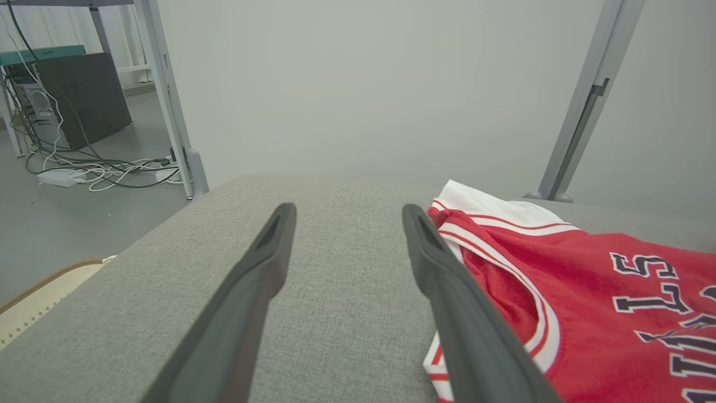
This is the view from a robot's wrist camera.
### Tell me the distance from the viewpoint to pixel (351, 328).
Roughly 0.206 m.

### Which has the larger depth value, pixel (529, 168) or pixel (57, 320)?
Pixel (529, 168).

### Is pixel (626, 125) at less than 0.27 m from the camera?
No.

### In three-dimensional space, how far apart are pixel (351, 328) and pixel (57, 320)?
Roughly 0.242 m.

